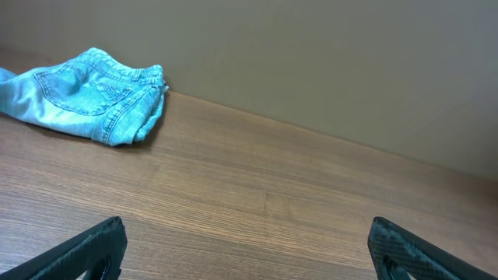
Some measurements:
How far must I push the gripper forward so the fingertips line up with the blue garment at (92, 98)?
approximately 34.1 centimeters
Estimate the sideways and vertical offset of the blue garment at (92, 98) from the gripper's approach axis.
left 26.7 centimeters; down 5.0 centimeters
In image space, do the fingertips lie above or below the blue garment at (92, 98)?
below
